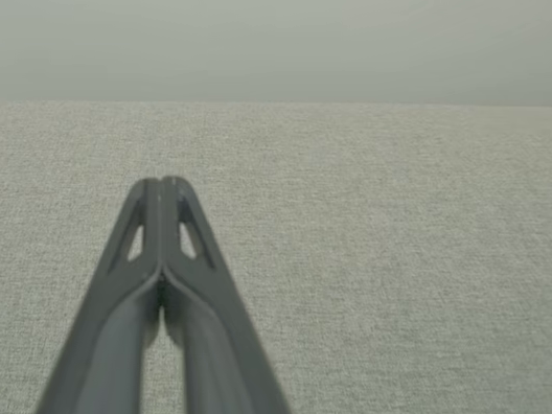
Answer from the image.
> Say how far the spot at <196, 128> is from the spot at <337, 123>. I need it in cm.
11.8 centimetres
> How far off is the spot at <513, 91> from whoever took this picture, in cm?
75.0 centimetres
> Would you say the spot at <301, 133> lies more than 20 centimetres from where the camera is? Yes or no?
yes
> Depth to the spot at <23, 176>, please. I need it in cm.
33.2 centimetres
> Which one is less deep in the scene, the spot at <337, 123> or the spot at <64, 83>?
the spot at <337, 123>
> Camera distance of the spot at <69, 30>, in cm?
62.3 centimetres
